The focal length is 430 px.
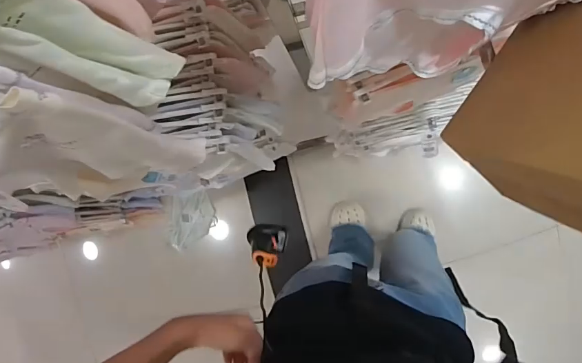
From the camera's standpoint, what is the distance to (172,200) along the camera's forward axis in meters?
1.319

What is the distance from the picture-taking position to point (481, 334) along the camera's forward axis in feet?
1.981

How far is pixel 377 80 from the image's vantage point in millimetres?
436

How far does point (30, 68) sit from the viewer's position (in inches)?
7.13

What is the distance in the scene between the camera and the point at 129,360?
0.377 m

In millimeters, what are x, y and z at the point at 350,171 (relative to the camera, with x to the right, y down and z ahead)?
(177, -30, 1261)

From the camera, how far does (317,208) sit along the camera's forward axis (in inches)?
50.49

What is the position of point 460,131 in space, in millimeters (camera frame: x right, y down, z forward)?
(142, -40, 335)

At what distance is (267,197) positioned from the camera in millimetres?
1262

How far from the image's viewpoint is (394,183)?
4.100ft

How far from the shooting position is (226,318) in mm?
419
